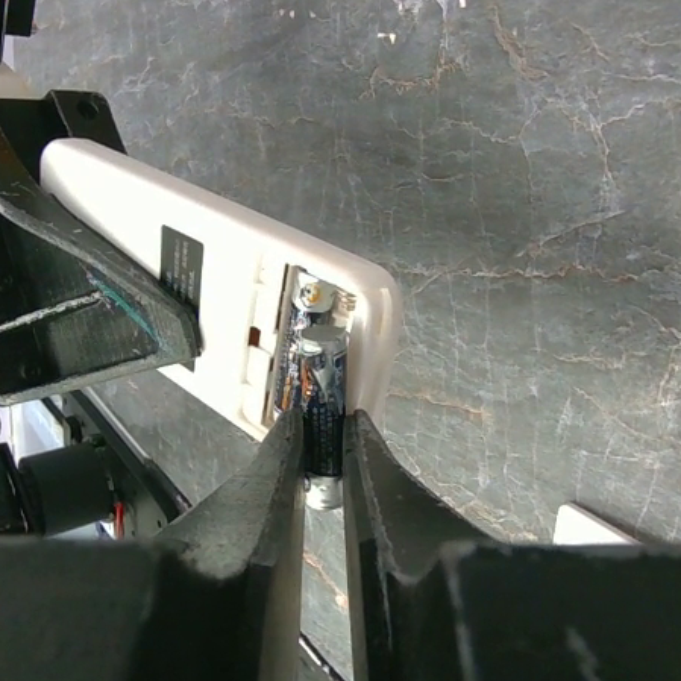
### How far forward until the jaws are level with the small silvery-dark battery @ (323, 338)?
0.8 cm

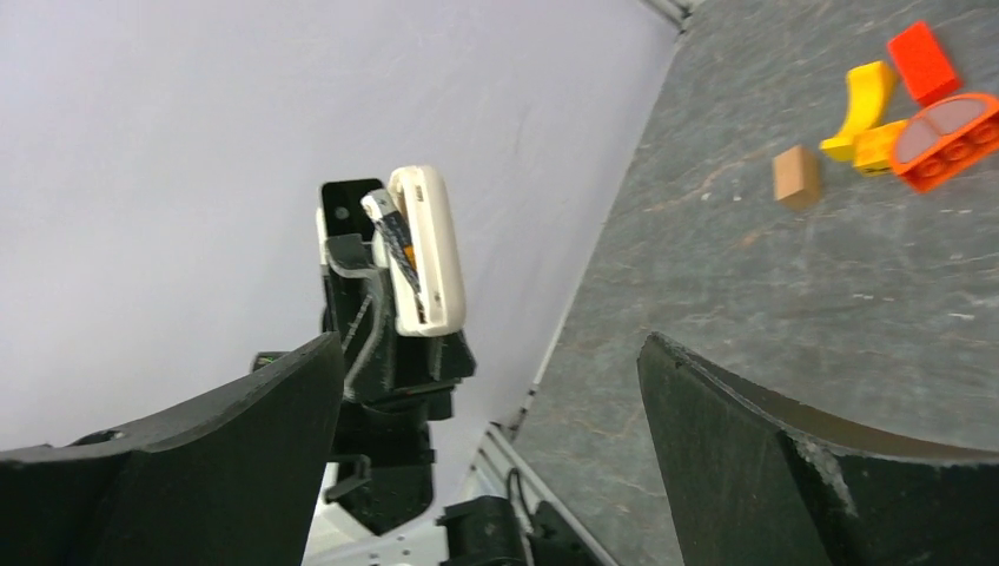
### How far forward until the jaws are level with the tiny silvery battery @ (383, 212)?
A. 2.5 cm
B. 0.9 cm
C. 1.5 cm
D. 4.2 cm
D

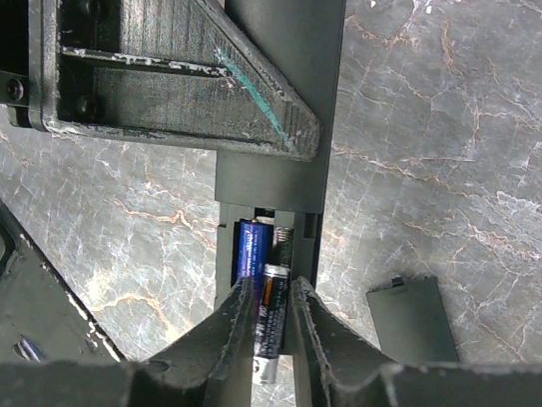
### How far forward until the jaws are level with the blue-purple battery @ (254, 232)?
1.5 cm

